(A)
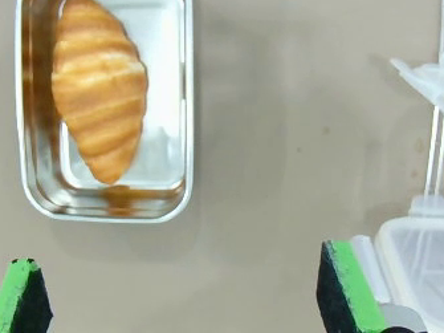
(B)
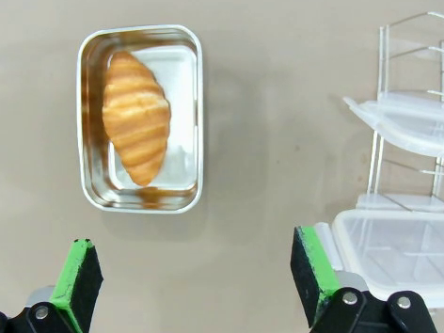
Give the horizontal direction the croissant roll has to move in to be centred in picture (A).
right
